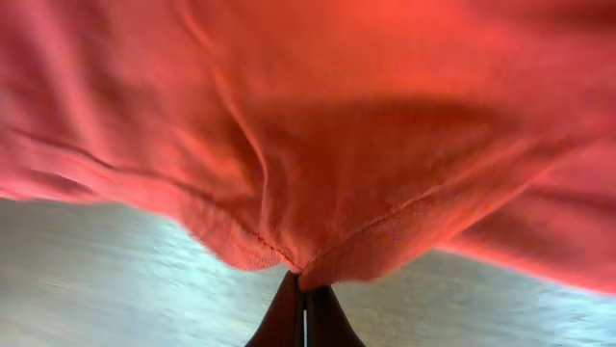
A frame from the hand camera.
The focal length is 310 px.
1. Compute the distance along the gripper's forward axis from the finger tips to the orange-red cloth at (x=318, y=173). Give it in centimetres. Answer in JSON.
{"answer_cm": 3.2}
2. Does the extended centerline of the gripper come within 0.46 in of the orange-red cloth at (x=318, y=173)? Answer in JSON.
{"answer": false}
